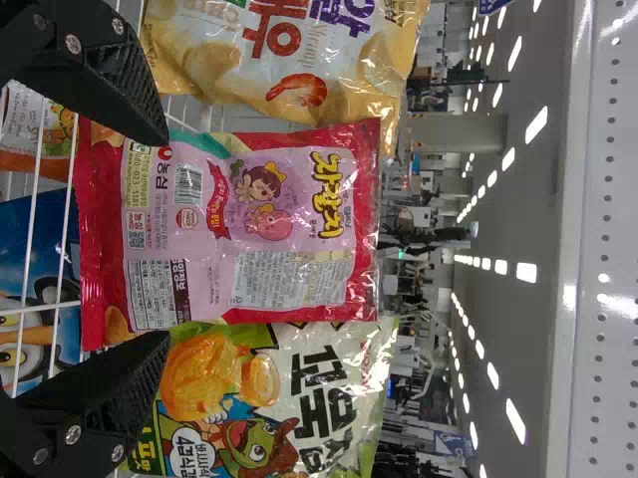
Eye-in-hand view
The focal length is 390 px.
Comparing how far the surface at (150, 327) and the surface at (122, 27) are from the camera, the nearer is the surface at (122, 27).
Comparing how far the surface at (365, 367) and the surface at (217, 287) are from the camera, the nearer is the surface at (217, 287).
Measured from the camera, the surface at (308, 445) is 0.335 metres away.
